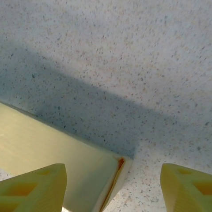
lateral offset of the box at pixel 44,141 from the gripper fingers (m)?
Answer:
Left: 0.049 metres.
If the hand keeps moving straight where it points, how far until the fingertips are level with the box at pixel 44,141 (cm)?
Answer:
3.2 centimetres.
